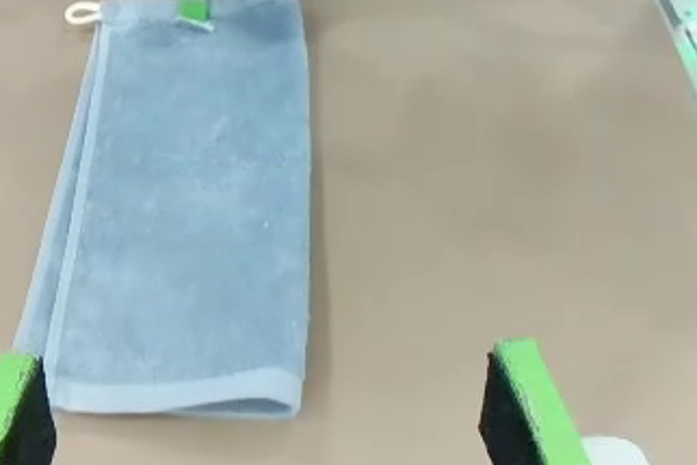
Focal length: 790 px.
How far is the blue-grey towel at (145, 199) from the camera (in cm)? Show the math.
True size ≈ 17.2 cm
Edges: (52, 198), (308, 201)
Size in pixels = √((308 − 52)² + (201 − 198)²) = 256 px
Depth = focal length × true size ÷ size in pixels = 790 × 17.2 ÷ 256 = 53.1 cm
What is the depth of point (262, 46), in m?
0.604
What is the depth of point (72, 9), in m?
0.643
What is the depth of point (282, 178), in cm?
52.8
